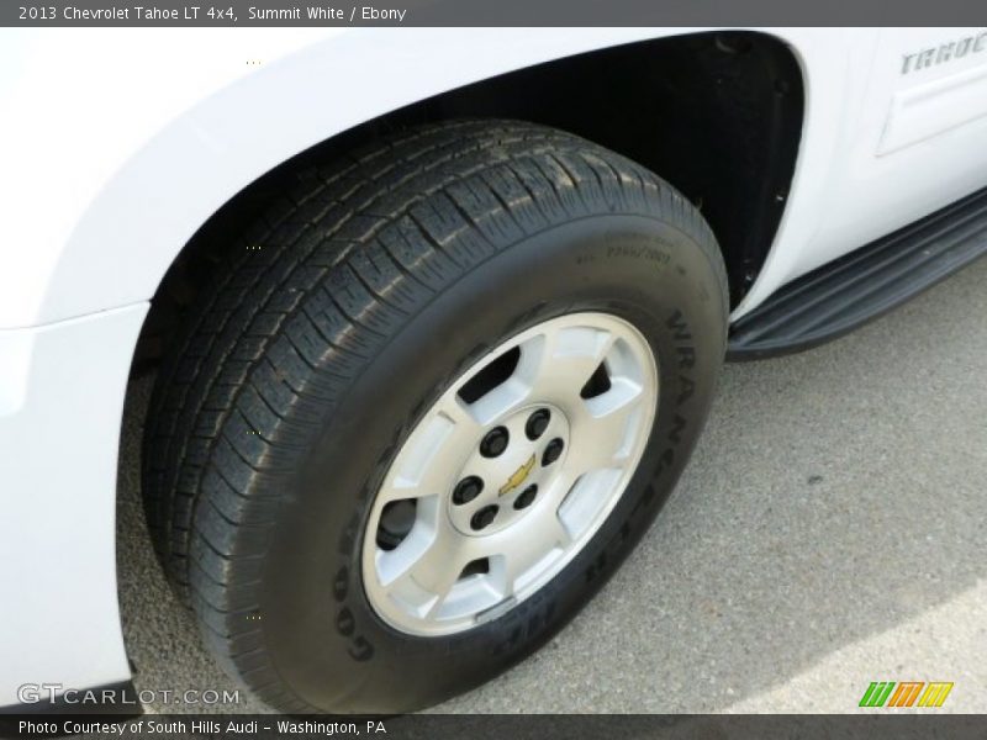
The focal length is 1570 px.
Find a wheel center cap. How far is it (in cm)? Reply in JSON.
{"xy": [511, 470], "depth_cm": 197.7}
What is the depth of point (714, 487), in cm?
250.7
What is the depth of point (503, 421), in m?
1.912
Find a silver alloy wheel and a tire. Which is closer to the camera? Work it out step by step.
Silver alloy wheel: at (510, 474), depth ≈ 197.9 cm
Tire: at (371, 379), depth ≈ 170.0 cm
Compare the depths: 170.0 < 197.9
Answer: tire
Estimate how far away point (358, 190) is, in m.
1.771
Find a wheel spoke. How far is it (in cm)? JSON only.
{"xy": [432, 454], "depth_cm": 184.4}
